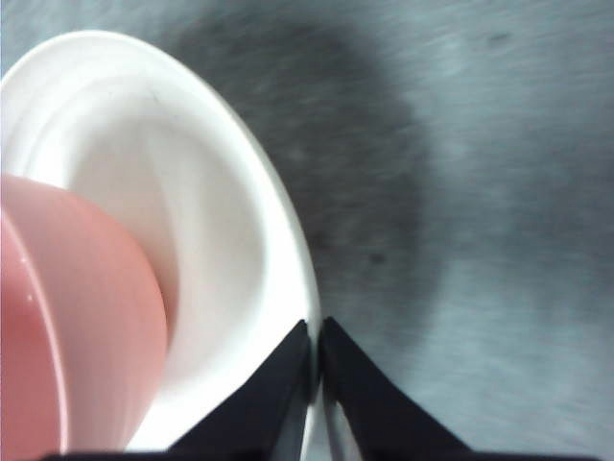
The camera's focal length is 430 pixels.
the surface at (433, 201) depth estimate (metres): 0.15
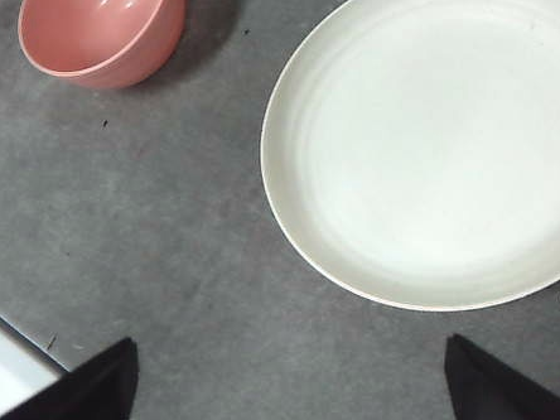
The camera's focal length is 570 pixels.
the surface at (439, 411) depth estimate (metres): 0.28
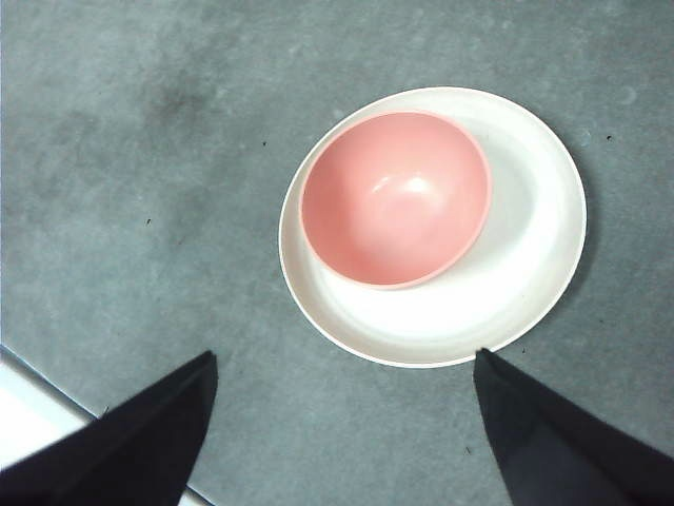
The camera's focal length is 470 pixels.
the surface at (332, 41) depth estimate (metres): 0.43
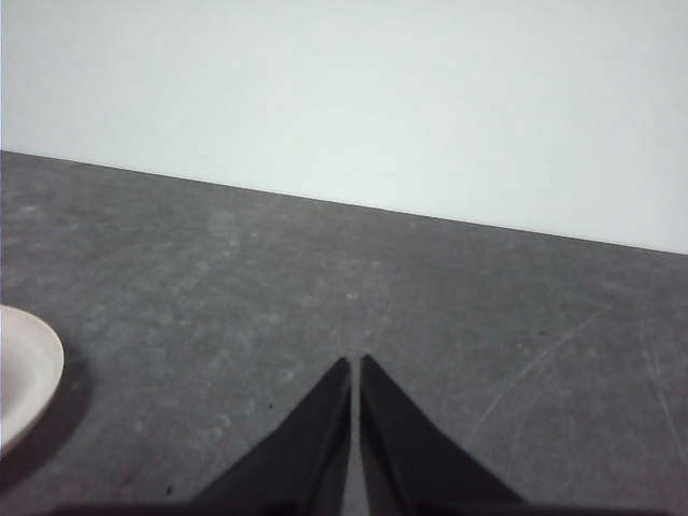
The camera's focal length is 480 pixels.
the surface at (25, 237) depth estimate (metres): 0.53
